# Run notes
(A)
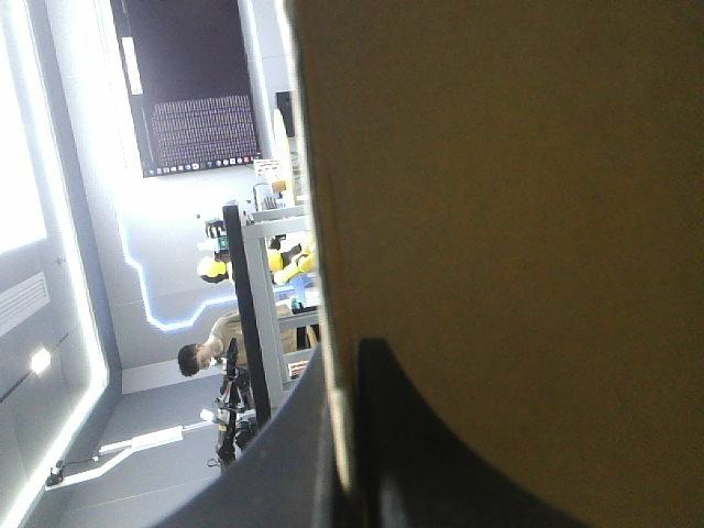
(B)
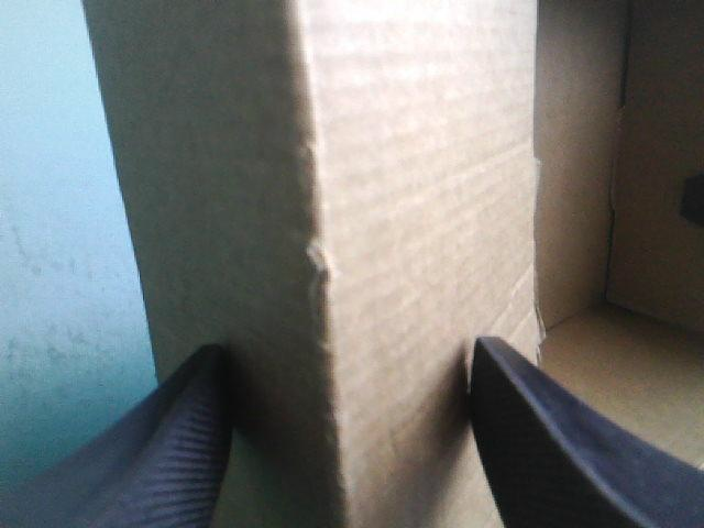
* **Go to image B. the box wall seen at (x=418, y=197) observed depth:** 0.3 ft
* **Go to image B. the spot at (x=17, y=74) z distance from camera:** 1.2 ft
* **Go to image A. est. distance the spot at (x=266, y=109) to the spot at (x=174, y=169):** 3.0 ft
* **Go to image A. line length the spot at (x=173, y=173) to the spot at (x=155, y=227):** 1.6 ft
